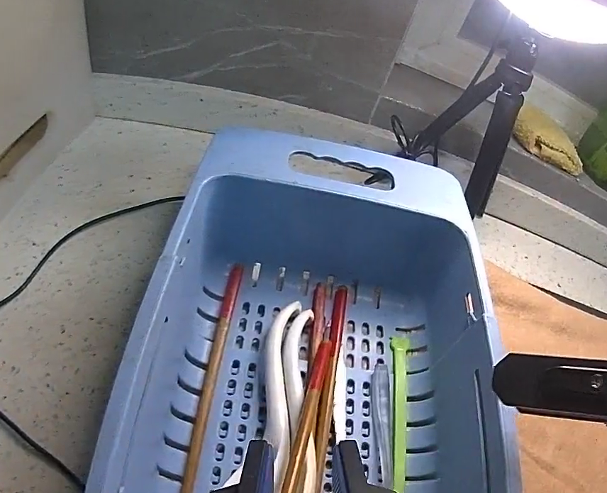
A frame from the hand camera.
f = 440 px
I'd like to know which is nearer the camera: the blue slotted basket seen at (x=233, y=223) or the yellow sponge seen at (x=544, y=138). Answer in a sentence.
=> Between the blue slotted basket seen at (x=233, y=223) and the yellow sponge seen at (x=544, y=138), the lens is nearest to the blue slotted basket.
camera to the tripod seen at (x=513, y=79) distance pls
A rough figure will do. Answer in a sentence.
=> Relative to the camera, the tripod seen at (x=513, y=79) sits at a depth of 30cm.
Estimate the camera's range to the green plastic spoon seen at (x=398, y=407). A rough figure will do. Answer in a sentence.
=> The distance between the lens and the green plastic spoon seen at (x=398, y=407) is 24cm.
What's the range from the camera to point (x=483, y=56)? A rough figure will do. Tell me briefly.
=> Point (x=483, y=56) appears at a camera distance of 45cm.
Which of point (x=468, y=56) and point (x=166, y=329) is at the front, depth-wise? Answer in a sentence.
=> Between point (x=468, y=56) and point (x=166, y=329), the one closer to the camera is point (x=166, y=329).
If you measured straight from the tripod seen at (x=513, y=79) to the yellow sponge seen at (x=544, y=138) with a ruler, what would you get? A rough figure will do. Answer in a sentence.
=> The tripod seen at (x=513, y=79) and the yellow sponge seen at (x=544, y=138) are 13cm apart.
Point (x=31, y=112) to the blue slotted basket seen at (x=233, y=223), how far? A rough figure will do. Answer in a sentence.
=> Taking depth into account, point (x=31, y=112) and the blue slotted basket seen at (x=233, y=223) are 20cm apart.
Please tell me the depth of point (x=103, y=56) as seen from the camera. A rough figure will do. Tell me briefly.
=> From the viewpoint of this photo, point (x=103, y=56) is 37cm away.
